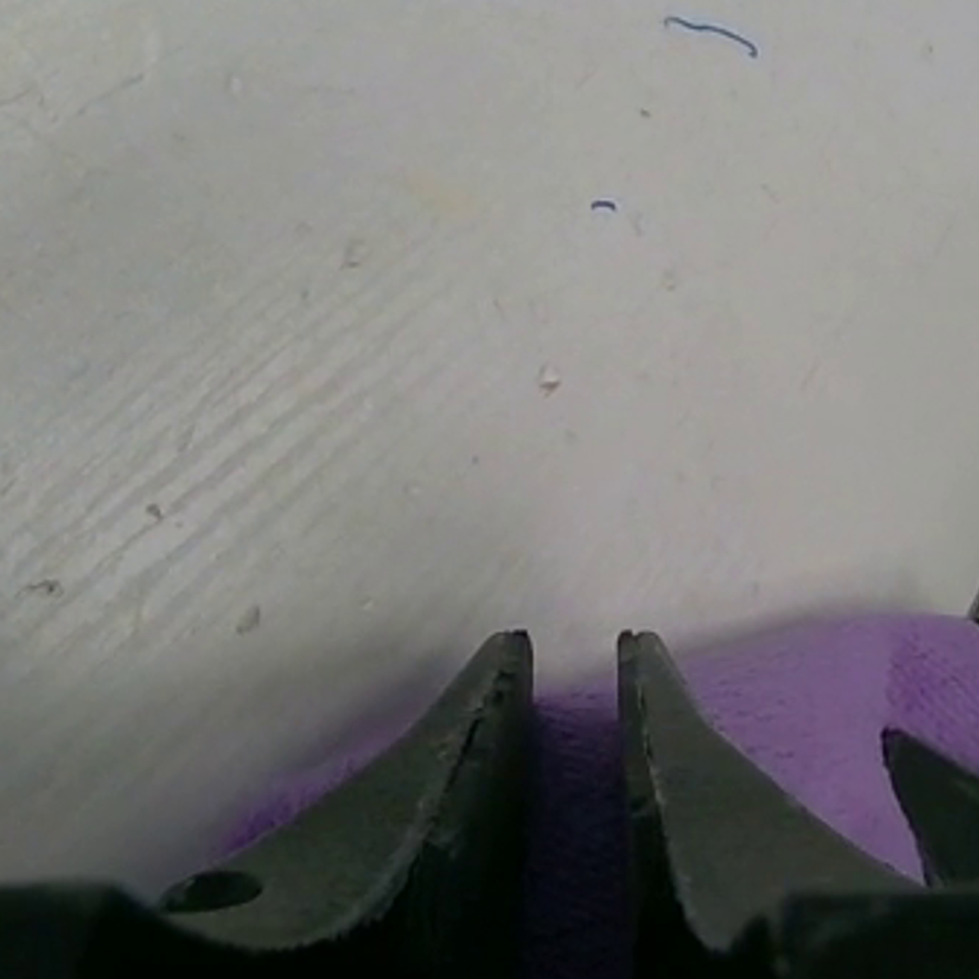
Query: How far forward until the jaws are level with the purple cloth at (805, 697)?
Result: 0.016 meters.
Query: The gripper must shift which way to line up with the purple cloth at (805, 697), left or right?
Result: Right.
